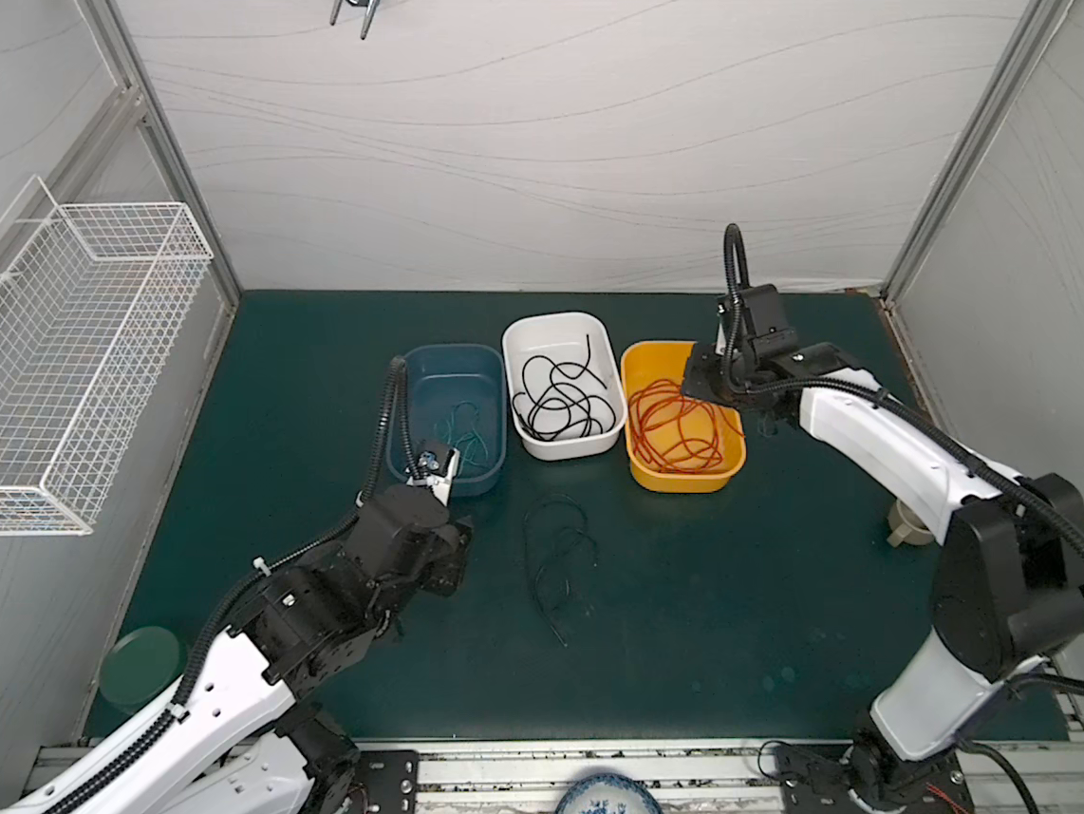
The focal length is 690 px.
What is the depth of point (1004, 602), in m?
0.467
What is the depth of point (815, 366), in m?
0.651
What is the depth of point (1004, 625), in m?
0.473
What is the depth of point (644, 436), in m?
1.031
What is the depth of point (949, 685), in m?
0.556
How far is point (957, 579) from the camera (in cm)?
48.8
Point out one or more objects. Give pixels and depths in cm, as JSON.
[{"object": "black cable", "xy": [543, 586], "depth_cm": 90.0}]
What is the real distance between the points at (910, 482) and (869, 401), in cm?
7.9
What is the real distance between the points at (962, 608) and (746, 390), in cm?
25.4
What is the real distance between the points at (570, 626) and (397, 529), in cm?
41.6
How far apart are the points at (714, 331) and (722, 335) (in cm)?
1.2
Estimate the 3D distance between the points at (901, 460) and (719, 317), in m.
0.240
